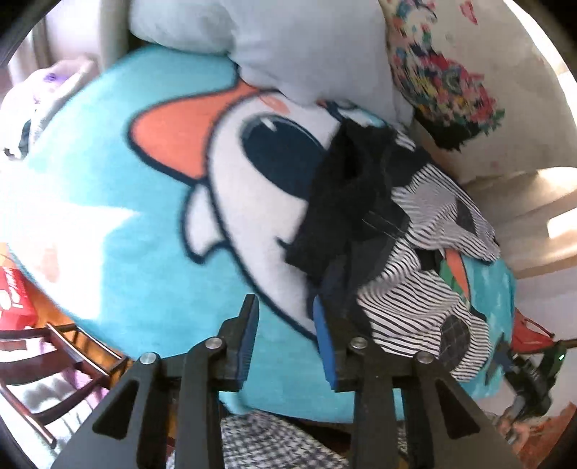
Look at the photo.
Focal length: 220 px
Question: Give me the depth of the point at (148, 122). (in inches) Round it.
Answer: 6 in

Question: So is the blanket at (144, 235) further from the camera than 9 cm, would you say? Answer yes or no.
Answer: yes

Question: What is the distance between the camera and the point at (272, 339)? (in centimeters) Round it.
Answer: 16 cm

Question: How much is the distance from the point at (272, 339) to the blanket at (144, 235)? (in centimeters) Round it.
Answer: 13 cm

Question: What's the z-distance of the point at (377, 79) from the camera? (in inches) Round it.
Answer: 8 in

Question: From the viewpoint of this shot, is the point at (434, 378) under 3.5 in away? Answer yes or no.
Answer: yes

